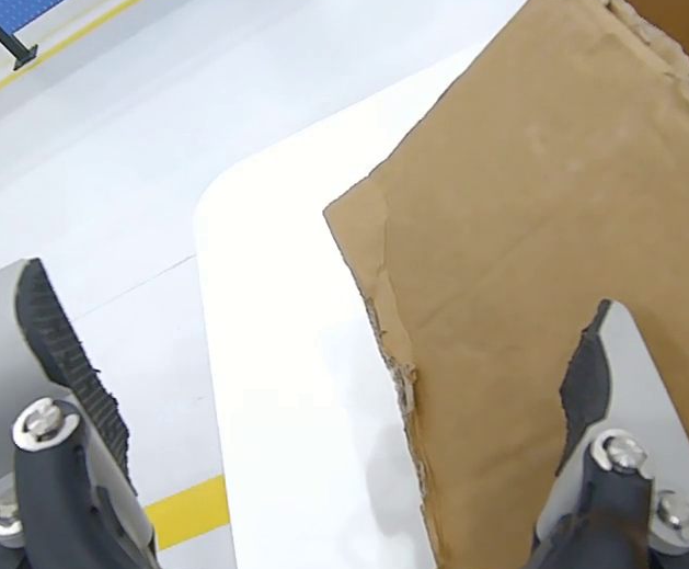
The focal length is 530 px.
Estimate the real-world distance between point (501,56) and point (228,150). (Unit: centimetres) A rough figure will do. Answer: About 148 cm.
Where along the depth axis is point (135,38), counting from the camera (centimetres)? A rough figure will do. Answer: Close to 218 cm.
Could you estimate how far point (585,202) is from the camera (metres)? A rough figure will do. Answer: 0.14 m.
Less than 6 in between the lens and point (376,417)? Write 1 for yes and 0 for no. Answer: 0
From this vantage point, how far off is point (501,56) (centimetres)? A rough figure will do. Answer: 17 cm.
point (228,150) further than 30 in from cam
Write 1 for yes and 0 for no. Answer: 1
